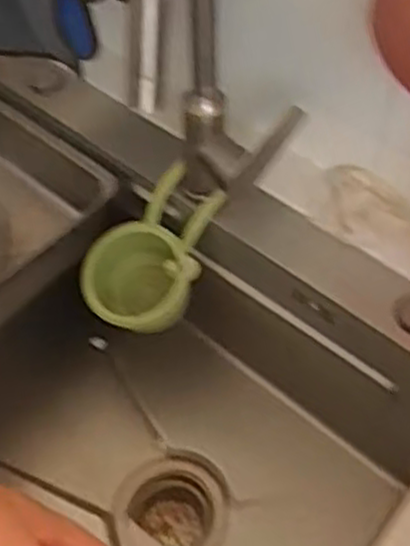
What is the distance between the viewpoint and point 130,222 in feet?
2.48

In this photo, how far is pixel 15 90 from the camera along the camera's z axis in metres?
0.82

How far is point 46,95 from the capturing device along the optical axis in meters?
0.83

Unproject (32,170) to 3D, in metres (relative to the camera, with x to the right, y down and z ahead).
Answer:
(-0.197, -0.118, 0.860)

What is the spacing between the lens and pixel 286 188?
2.398 feet

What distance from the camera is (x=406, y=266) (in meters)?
0.69

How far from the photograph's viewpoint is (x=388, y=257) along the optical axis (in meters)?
0.69

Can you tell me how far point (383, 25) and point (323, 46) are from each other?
18.6 centimetres

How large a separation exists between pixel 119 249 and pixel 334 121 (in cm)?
26.7

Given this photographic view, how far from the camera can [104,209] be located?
0.77 meters

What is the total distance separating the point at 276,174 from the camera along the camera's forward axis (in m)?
0.72

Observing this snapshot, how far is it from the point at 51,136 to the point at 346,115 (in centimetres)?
34.1

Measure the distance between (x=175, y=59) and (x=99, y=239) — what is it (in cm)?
19.2

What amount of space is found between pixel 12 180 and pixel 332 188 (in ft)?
1.24

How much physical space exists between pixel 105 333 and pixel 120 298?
3.14 inches

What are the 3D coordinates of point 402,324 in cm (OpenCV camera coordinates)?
(16.9, 4.3, 64.7)

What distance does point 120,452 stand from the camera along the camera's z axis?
2.644 feet

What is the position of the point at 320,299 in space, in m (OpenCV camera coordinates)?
(0.104, 0.023, 0.677)
